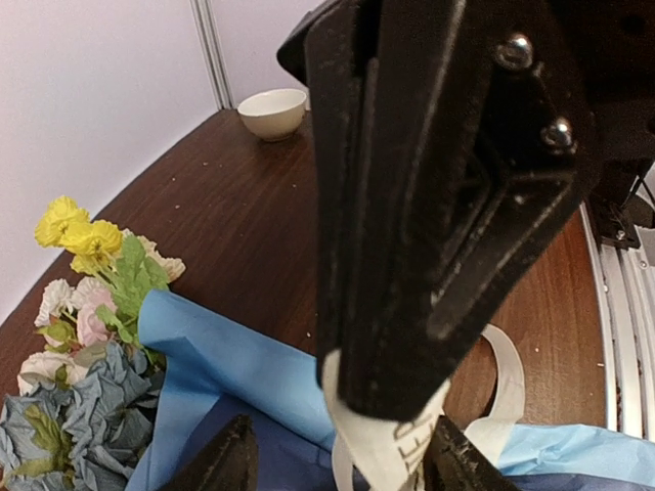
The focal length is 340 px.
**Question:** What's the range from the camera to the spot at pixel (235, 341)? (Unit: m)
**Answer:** Approx. 0.199 metres

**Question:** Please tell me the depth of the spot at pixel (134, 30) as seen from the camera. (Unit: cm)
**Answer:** Approx. 46.8 centimetres

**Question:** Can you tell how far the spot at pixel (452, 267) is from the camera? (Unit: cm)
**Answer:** Approx. 5.8 centimetres

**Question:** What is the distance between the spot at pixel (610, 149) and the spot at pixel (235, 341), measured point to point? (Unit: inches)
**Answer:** Approx. 8.0 inches

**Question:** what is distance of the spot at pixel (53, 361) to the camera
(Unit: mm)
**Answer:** Approx. 220 millimetres

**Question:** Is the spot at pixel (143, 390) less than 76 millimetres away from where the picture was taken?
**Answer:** Nope

